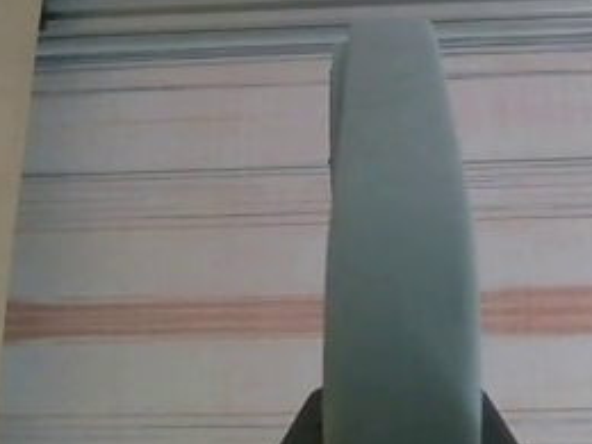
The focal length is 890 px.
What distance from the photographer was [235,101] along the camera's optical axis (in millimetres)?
749

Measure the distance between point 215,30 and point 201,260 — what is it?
0.635ft

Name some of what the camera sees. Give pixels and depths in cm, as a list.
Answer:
- pale grey-green phone case [397, 333]: 7.2 cm

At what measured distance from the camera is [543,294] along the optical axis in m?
0.681

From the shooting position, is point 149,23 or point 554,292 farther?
point 149,23

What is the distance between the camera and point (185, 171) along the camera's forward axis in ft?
2.444

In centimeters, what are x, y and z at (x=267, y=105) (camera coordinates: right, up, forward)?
(-2.3, 9.8, 74.4)

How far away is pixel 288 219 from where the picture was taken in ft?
2.374

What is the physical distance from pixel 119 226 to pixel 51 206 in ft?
0.204

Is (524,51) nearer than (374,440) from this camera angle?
No

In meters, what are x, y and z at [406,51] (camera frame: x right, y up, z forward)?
(0.012, 0.019, 0.095)

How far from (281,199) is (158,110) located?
0.436 ft

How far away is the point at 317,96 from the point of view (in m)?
0.743

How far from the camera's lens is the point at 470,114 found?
71.5cm

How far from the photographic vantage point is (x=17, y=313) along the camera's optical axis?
2.439 feet

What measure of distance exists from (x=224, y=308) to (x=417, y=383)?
652 mm

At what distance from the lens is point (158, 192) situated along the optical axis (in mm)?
745
